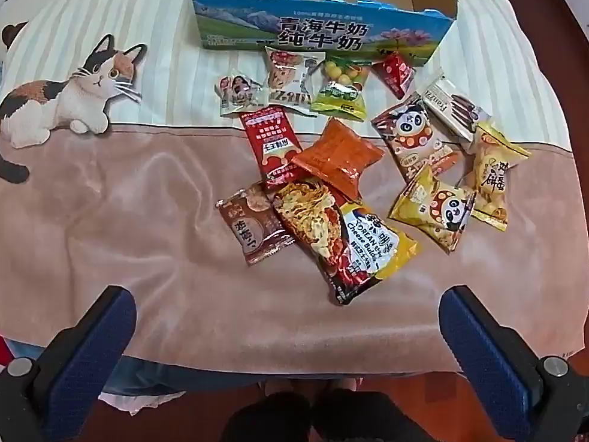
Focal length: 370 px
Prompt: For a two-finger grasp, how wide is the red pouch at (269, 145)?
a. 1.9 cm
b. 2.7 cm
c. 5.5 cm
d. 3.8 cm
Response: c

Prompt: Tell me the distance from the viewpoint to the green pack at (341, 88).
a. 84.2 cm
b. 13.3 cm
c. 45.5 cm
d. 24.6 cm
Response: c

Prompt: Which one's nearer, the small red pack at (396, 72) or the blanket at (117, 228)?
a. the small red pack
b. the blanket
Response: b

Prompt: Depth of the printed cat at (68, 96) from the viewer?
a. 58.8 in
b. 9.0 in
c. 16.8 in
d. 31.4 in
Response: c

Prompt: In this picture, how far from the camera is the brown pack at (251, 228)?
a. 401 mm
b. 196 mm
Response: a

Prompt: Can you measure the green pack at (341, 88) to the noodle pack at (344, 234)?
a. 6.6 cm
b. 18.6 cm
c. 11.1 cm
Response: b

